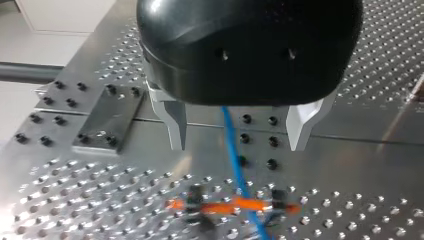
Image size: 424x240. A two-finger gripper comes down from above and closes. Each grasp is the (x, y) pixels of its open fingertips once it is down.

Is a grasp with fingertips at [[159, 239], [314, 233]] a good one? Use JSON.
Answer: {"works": true}

